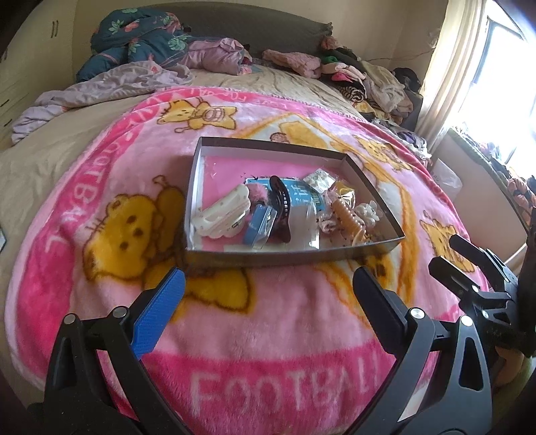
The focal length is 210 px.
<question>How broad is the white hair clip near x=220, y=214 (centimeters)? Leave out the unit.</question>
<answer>4.5</answer>
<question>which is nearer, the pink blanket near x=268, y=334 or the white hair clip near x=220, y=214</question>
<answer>pink blanket</answer>
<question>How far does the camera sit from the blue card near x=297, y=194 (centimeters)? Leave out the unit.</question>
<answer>32.5</answer>
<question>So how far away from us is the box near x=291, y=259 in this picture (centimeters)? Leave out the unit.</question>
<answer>22.0</answer>
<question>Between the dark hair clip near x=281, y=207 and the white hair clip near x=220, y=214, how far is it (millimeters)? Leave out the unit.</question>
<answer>78</answer>
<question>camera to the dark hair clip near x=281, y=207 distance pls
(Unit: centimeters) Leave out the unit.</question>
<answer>25.9</answer>
